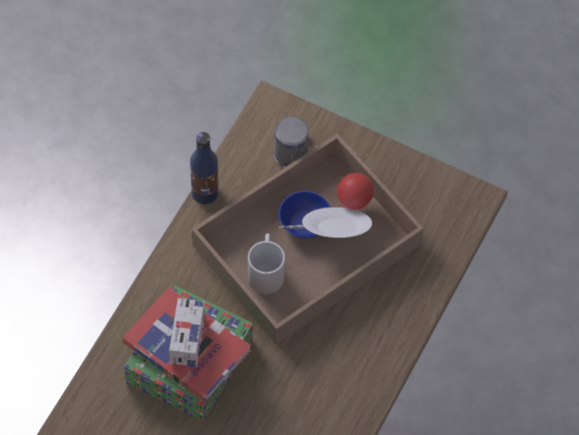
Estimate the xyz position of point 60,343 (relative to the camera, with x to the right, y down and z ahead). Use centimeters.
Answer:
(-59.0, 32.3, 527.7)

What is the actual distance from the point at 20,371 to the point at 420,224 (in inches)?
50.05

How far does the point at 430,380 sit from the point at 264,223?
942 mm

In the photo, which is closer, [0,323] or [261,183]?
[261,183]

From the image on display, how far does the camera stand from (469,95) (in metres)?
5.673

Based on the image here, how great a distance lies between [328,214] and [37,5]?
166.0 centimetres

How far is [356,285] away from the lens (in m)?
4.417

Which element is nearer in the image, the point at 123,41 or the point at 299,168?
the point at 299,168

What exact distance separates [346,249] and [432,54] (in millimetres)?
1396

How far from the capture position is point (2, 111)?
18.432 feet

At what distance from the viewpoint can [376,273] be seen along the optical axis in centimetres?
443.9

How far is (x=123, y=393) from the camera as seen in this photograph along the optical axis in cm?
429.9

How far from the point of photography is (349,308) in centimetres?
440.7

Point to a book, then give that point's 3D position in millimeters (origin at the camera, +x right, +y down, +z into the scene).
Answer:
(212, 352), at (-160, 277, 4231)

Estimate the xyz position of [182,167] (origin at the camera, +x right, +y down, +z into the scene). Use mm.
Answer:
(-290, -136, 5542)

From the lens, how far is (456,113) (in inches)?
222.19

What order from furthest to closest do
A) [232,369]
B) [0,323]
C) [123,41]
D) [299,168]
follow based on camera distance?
1. [123,41]
2. [0,323]
3. [299,168]
4. [232,369]

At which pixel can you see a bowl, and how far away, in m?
(298, 210), 4.514 m

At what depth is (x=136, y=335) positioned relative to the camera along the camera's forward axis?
424.6 centimetres
